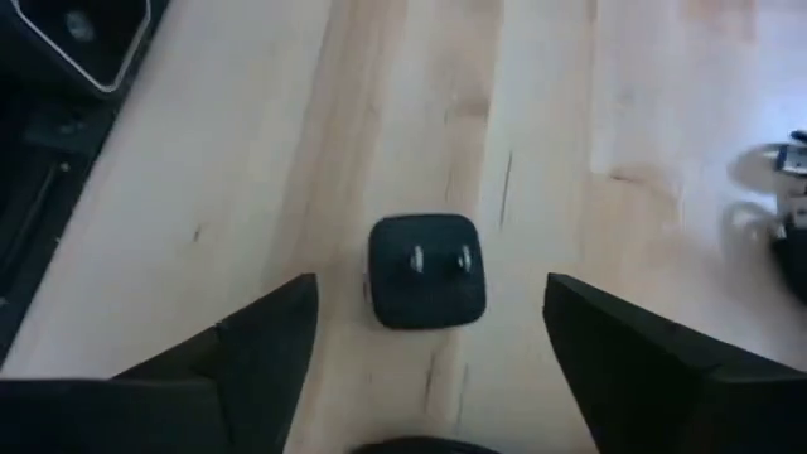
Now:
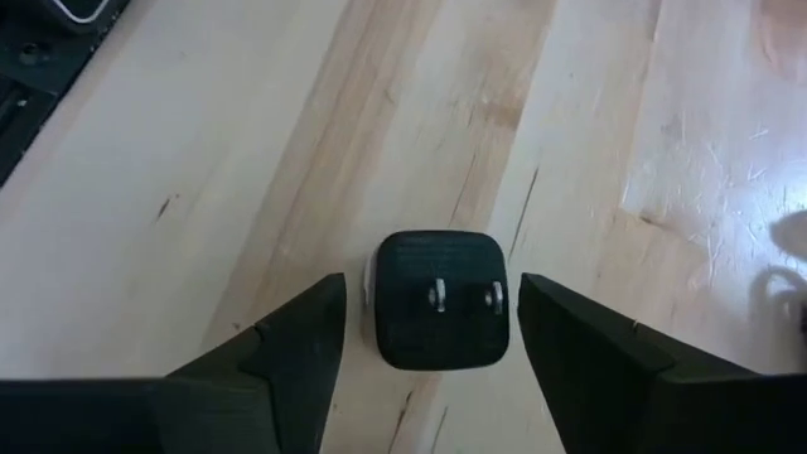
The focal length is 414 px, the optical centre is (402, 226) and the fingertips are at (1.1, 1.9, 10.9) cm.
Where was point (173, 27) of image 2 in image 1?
[180, 80]
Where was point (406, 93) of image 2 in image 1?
[386, 103]
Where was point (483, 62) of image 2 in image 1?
[448, 66]
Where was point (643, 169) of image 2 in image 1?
[606, 136]
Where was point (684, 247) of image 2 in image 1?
[653, 196]
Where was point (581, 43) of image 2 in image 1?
[533, 35]
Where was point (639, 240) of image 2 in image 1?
[612, 195]
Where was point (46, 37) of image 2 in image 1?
[77, 108]
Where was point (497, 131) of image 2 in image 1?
[471, 122]
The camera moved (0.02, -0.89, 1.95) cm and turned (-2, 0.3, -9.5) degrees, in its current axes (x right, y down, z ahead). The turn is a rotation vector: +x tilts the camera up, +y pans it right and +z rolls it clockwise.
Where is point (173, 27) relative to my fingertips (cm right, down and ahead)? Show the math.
Match in image 1: (180, 80)
Lens distortion: small
Without the rotation = (180, 80) rotated by (2, -0.3, 9.5) degrees = (203, 28)
Parallax in x = 203 - 173 = 30 px
Pixels from centre = 203 - 402 = -199 px
Depth = (focal length * move right - pixels from centre * move ahead) / parallax = (414 * 0.02 - (-199) * 1.95) / 30 = (8.28 - (-388.05)) / 30 = 396.33 / 30 = 13.2 cm
Right of the camera = (x - centre x) * depth / focal length = (173 - 402) * 13.2 / 414 = -7.3 cm
Down from the camera = (y - centre y) * depth / focal length = (27 - 226) * 13.2 / 414 = -6.3 cm
From the fingertips = (right, down, depth) - fingertips = (-7.3, -6.3, 13.2) - (1.1, 1.9, 10.9) = (-8.4, -8.2, 2.3) cm
Between the fingers? no
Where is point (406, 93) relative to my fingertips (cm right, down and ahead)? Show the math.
Match in image 1: (386, 103)
Lens distortion: small
Without the rotation = (386, 103) rotated by (2, -0.3, 9.5) degrees = (406, 86)
Parallax in y = 86 - 93 = -7 px, too small to triangulate
Depth by eye: about 14.6 cm
Right of the camera = (x - centre x) * depth / focal length = (406 - 402) * 14.6 / 414 = 0.1 cm
Down from the camera = (y - centre y) * depth / focal length = (93 - 226) * 14.6 / 414 = -4.7 cm
From the fingertips = (right, down, depth) - fingertips = (0.1, -4.7, 14.6) - (1.1, 1.9, 10.9) = (-1.0, -6.6, 3.7) cm
Between the fingers? no
